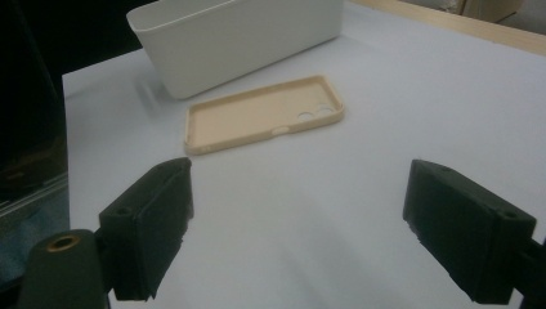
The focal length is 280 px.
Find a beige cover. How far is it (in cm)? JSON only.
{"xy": [298, 106], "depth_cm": 30.9}
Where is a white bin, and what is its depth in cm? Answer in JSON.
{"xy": [211, 40], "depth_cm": 32.0}
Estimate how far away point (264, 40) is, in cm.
35.2
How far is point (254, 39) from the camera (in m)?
0.344
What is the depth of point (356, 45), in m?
0.385
